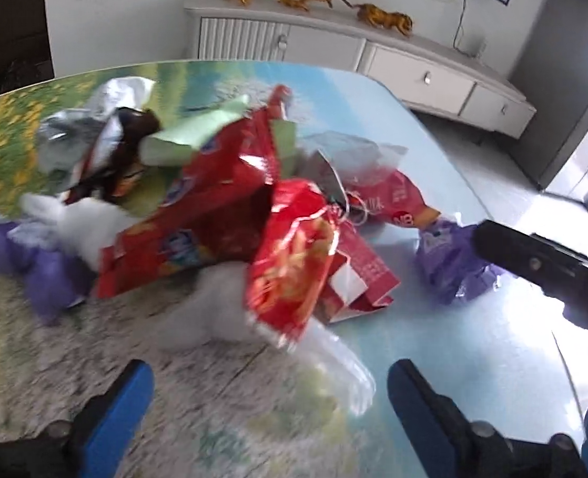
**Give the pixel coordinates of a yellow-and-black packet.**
not visible

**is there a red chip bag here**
yes

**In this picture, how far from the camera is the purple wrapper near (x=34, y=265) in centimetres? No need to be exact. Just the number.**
11

